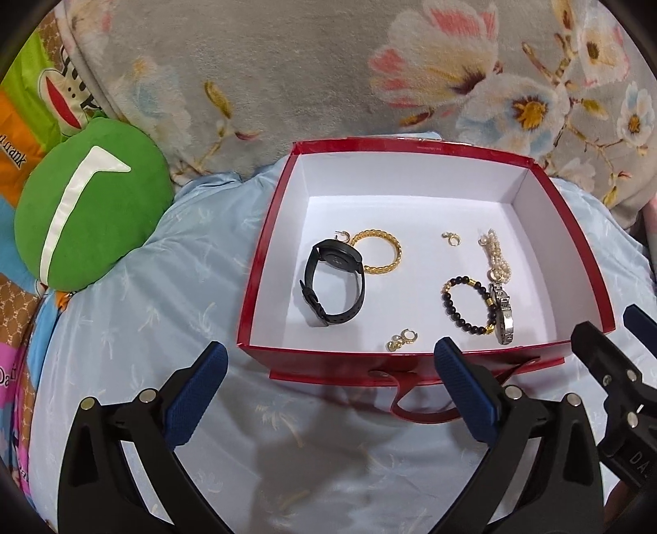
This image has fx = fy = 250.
Estimate depth: pixel (x=264, y=262). I need it in inches.
7.7 inches
Estimate depth: pixel (x=453, y=299). I need it in inches.
9.4 inches
Estimate depth: pixel (x=442, y=403). I need it in inches.
7.1 inches
Estimate depth: pixel (x=248, y=374). I need it in inches.
8.4 inches
